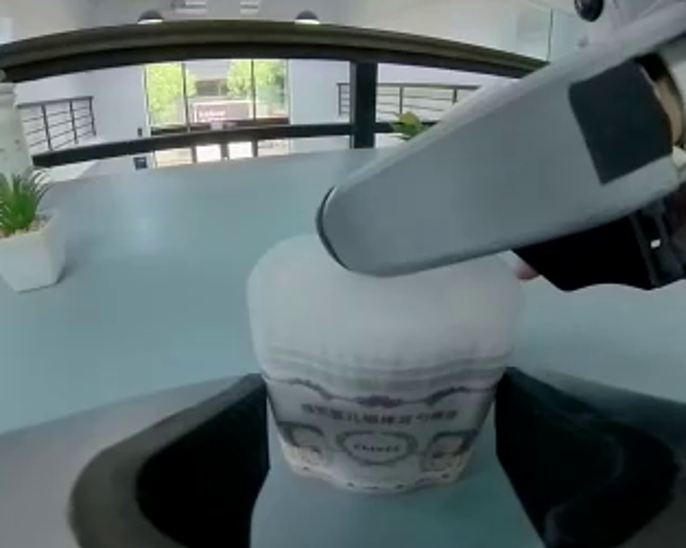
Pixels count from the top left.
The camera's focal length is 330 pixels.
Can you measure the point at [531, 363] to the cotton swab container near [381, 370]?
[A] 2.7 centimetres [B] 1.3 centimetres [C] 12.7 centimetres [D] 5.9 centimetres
C
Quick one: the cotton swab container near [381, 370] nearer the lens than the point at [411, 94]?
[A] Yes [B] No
A
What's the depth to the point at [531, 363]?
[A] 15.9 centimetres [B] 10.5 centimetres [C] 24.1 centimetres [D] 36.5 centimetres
A
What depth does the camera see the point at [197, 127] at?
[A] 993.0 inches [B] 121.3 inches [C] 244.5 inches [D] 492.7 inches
C
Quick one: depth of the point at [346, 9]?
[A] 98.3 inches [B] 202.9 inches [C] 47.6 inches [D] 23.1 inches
B
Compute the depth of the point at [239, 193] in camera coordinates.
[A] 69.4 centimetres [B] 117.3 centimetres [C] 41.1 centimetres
C
